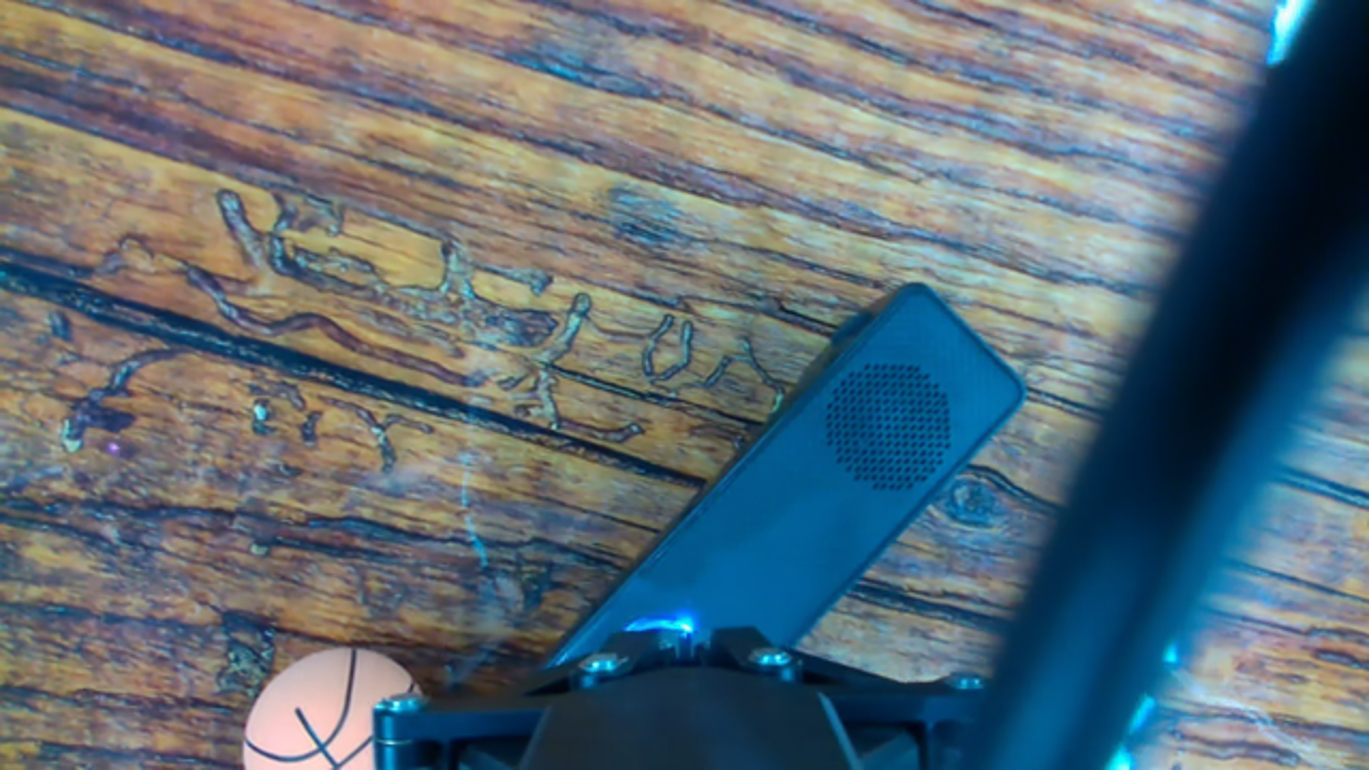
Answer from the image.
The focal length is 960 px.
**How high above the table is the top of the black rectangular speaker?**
58 millimeters

